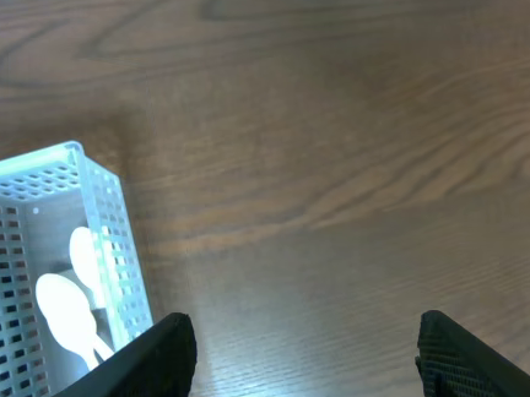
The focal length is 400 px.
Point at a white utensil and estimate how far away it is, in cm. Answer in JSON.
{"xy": [61, 298], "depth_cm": 37.4}
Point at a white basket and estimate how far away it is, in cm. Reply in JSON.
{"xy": [15, 204], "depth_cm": 39.0}
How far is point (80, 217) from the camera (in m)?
0.403
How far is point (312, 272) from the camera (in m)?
0.395
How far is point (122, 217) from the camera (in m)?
0.389
